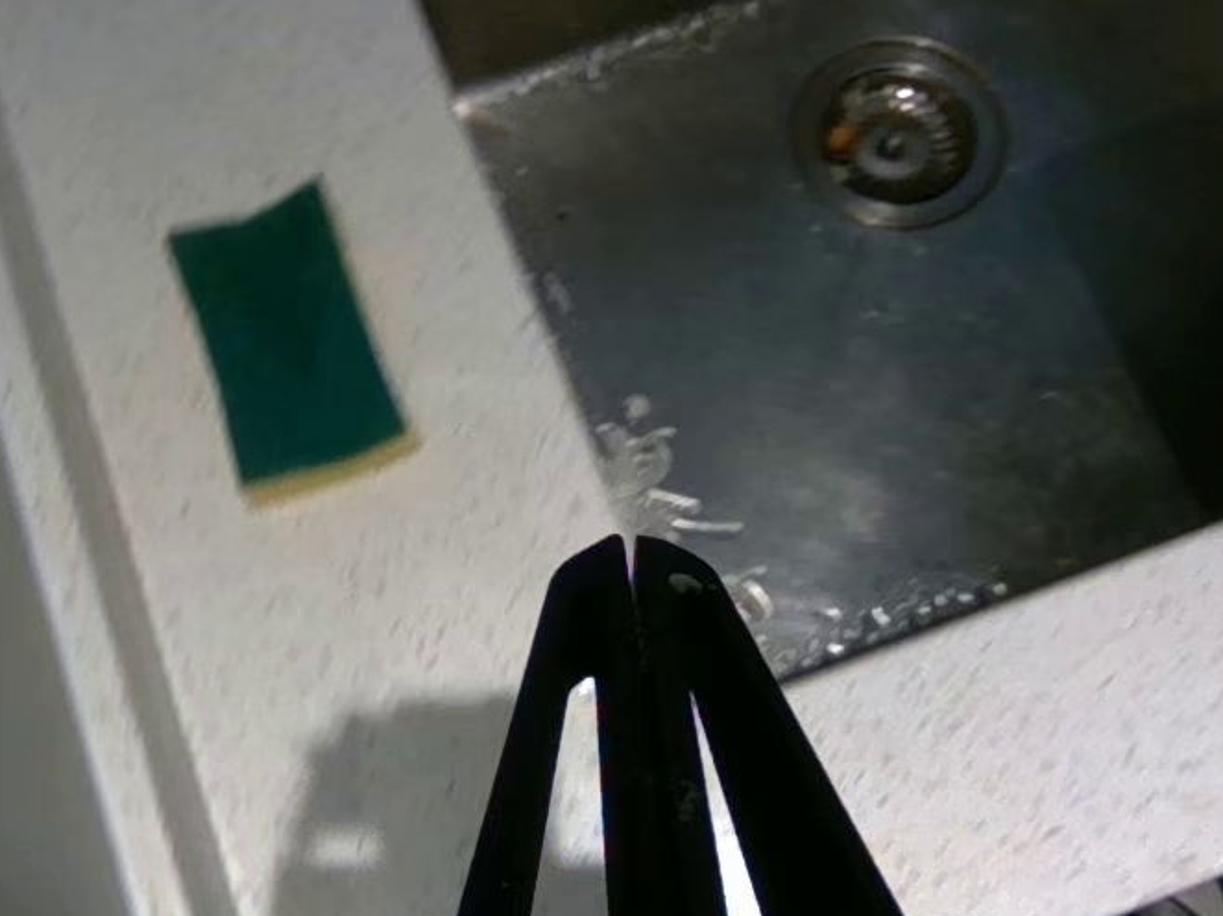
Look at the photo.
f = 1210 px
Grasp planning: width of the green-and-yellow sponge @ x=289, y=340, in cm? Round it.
I'd put it at 6 centimeters.
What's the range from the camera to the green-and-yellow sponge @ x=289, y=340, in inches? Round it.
Approximately 16 inches.
